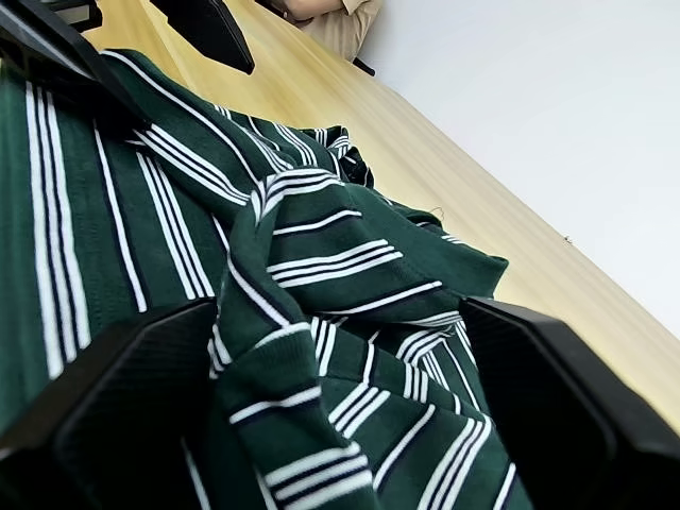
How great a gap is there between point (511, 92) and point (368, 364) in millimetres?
825

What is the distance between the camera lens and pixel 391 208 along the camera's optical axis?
14.8cm

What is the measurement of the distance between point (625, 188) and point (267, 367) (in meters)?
0.740

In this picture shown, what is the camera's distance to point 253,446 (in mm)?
78

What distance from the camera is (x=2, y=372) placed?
0.078 m

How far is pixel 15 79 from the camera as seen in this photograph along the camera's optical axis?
13.4 cm

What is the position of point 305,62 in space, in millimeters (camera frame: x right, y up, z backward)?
(-59, 362, -549)

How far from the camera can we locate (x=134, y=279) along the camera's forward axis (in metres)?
0.110

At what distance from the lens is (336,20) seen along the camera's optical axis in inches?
36.70

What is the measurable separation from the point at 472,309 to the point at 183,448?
0.264ft

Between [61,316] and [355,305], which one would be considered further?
[355,305]

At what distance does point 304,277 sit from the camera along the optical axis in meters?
0.126

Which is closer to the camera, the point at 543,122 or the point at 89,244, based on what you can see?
the point at 89,244

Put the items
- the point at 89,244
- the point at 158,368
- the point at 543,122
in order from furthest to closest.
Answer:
the point at 543,122 > the point at 89,244 > the point at 158,368

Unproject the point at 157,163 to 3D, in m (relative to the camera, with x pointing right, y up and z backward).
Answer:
(-0.085, 0.052, -0.150)

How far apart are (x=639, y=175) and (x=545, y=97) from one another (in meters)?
0.241

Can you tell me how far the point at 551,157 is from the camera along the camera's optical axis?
65.7cm

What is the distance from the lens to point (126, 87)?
15.8 centimetres

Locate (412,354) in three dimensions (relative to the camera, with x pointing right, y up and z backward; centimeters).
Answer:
(3.2, -3.5, -14.2)

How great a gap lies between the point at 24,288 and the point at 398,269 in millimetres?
123

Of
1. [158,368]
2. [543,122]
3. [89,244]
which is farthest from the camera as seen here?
[543,122]

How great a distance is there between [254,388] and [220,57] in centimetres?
19.2

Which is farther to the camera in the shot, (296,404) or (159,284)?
(159,284)
